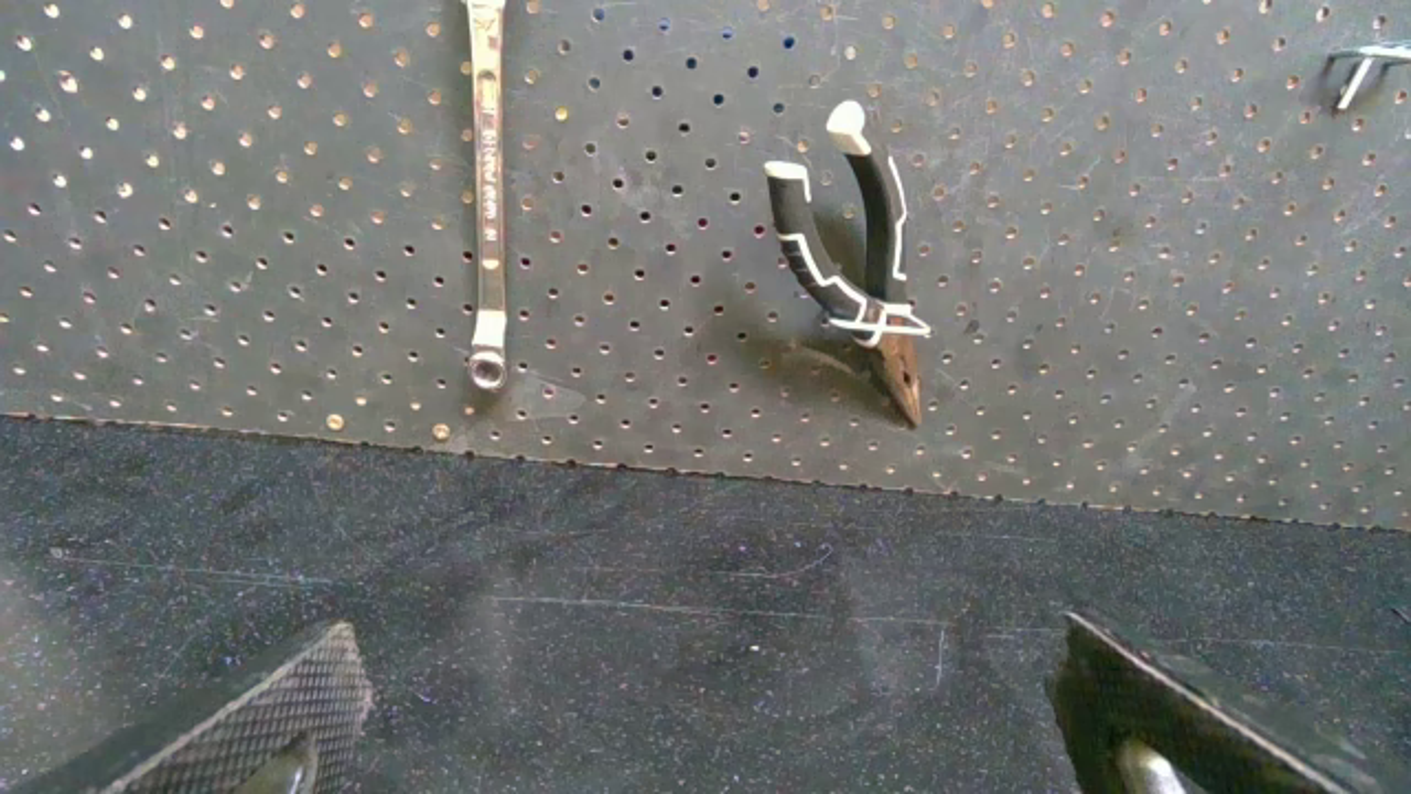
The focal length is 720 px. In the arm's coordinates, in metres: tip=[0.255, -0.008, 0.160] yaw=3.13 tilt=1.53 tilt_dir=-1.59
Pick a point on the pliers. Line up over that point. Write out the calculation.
Pliers: at (880, 248)
Going straight down, the gripper lands: below the picture
Error right in the picture ~ 0.066 m
Error up in the picture ~ 0.238 m
Picture right, in the arm's axes = (cos(yaw), sin(yaw)) = (cos(3.13), sin(3.13)) = (-1.000, 0.012)
Picture up, in the arm's axes = (-sin(yaw), cos(yaw)) = (-0.012, -1.000)
Move = error right * picture right + error up * picture up = 0.066 * (-1.000, 0.012) + 0.238 * (-0.012, -1.000) = (-0.069, -0.237) m
Goal = tip + move = (0.255, -0.008) + (-0.069, -0.237) = (0.186, -0.245) m
Distance to move = sqrt((-0.069)**2 + (-0.237)**2) = 0.247 m
Lined up before the move (within 0.02 m)? 0.247 >= 0.02, so no
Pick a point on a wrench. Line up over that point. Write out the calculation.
Wrench: at (483, 179)
Going straight down, the gripper lands: below the picture
Error right in the picture ~ -0.105 m
Error up in the picture ~ 0.235 m
Picture right, in the arm's axes = (cos(yaw), sin(yaw)) = (cos(3.13), sin(3.13)) = (-1.000, 0.012)
Picture up, in the arm's axes = (-sin(yaw), cos(yaw)) = (-0.012, -1.000)
Move = error right * picture right + error up * picture up = -0.105 * (-1.000, 0.012) + 0.235 * (-0.012, -1.000) = (0.102, -0.236) m
Goal = tip + move = (0.255, -0.008) + (0.102, -0.236) = (0.357, -0.244) m
Distance to move = sqrt(0.102**2 + (-0.236)**2) = 0.257 m
Lined up before the move (within 0.02 m)? 0.257 >= 0.02, so no
